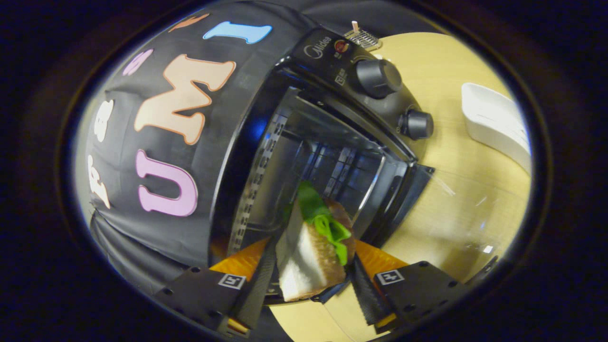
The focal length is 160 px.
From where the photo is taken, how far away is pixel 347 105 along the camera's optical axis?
0.09 metres

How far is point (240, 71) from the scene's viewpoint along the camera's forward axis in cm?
39.7

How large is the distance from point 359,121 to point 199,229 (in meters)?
0.76

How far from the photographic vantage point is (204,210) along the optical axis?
1.768ft

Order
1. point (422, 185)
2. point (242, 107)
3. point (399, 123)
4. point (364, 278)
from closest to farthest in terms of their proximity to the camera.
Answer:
point (364, 278) < point (399, 123) < point (422, 185) < point (242, 107)

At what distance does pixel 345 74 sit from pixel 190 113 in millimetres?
564

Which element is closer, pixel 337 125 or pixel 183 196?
pixel 337 125

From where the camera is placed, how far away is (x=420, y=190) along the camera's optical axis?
0.459 ft

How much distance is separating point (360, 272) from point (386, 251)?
4.68 inches

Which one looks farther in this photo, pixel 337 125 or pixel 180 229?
pixel 180 229

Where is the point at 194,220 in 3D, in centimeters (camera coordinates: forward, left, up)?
(52.9, 49.5, -21.9)

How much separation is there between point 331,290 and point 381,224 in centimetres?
14.0

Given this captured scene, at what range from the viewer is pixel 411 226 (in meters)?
0.15

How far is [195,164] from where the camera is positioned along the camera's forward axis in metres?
0.47

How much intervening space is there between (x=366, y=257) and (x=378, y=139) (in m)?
0.11

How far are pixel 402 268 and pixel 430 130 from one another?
0.454 feet

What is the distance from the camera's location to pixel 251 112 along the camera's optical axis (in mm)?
72

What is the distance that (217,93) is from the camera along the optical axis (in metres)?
0.40

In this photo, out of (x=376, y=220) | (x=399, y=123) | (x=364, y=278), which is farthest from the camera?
(x=376, y=220)

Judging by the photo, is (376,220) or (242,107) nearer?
(376,220)

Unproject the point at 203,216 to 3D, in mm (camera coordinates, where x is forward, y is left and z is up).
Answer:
(542, 450, -193)

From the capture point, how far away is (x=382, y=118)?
0.328 feet

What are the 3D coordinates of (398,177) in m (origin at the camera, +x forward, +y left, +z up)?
(0.158, -0.104, -0.001)
